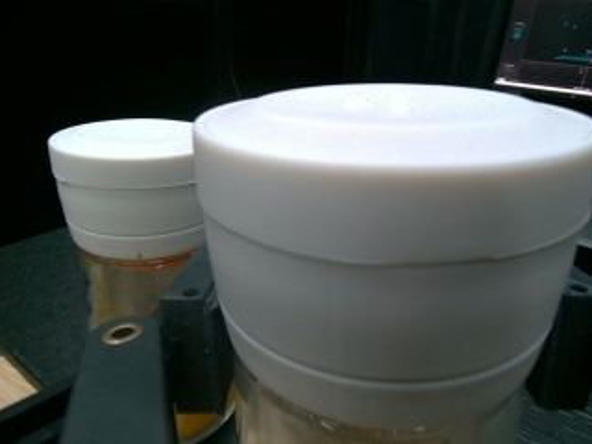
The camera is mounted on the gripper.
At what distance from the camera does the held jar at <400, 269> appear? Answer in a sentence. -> Seen from the camera, the held jar at <400, 269> lies at a depth of 5 cm.
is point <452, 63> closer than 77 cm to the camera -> no
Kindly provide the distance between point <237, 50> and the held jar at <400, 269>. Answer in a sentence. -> Going straight from point <237, 50> to the held jar at <400, 269> covers 150 cm.
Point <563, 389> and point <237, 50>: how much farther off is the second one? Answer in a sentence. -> The depth of point <237, 50> exceeds that of point <563, 389> by 133 cm.
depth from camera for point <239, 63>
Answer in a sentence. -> The depth of point <239, 63> is 142 cm.
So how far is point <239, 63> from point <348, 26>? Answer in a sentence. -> From point <239, 63> to point <348, 26> it is 42 cm.
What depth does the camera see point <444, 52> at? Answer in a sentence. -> The distance between the camera and point <444, 52> comes out to 168 cm.
